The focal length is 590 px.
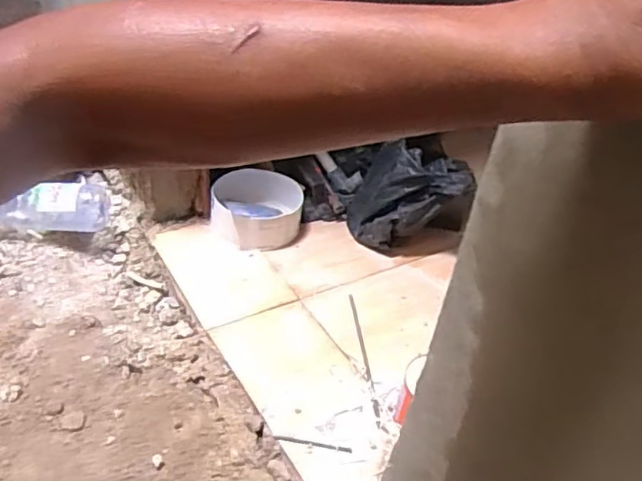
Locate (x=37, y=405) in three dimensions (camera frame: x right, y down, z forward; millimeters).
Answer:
(-410, 239, 826)

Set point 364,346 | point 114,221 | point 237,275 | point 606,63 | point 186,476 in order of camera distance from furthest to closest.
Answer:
point 114,221, point 237,275, point 364,346, point 186,476, point 606,63

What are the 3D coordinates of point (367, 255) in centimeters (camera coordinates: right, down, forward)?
(9.1, 2.9, 115.4)

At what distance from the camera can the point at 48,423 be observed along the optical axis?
80.4 cm

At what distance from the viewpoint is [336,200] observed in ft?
4.07

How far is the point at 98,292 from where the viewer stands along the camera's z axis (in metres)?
1.04

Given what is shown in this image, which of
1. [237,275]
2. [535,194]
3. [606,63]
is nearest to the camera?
[606,63]

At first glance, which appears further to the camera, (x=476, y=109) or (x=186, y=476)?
(x=186, y=476)

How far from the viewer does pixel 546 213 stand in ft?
1.02

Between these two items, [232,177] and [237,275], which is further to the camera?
[232,177]

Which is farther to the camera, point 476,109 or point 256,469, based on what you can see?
point 256,469

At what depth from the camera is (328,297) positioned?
1.03 metres

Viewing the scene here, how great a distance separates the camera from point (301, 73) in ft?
0.79

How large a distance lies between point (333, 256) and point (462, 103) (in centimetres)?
89.9

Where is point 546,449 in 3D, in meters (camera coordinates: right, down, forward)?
(0.131, 0.121, 0.348)

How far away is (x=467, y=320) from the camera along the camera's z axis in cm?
38.6

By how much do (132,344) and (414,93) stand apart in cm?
81.5

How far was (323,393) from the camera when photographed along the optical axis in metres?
0.86

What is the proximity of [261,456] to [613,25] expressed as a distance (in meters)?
0.69

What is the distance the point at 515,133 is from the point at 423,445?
271 mm

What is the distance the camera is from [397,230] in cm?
110.8

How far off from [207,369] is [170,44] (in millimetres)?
724

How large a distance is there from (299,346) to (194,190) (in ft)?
1.36
